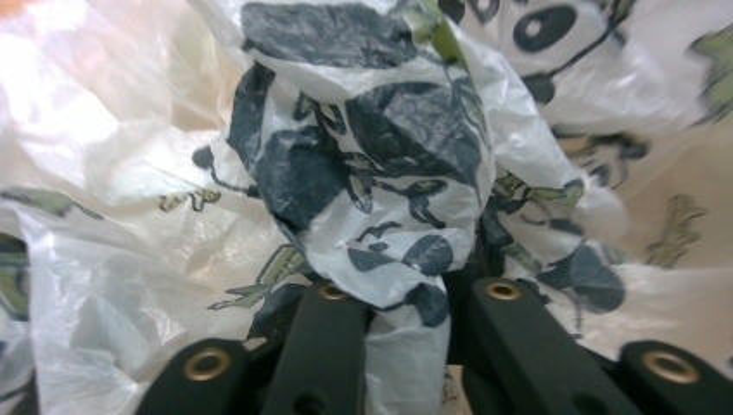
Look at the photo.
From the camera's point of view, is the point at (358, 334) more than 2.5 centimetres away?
Yes.

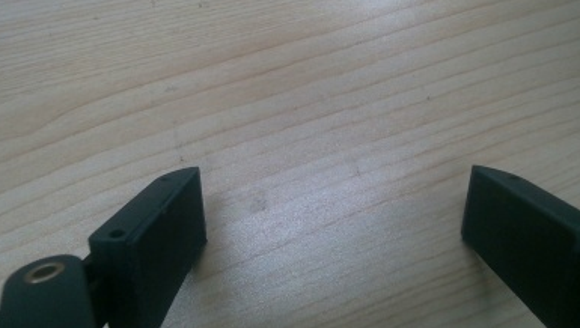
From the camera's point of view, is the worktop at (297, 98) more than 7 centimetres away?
Yes.

